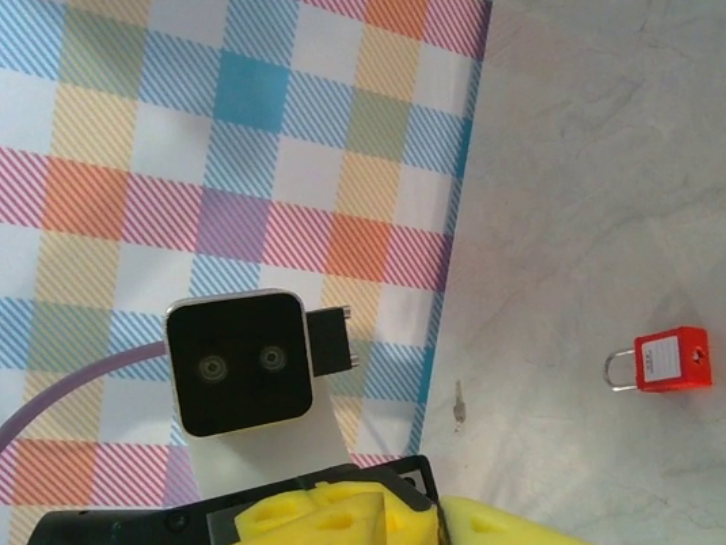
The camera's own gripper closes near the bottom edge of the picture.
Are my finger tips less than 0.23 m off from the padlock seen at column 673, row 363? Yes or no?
no

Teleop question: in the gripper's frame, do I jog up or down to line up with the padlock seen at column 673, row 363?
down

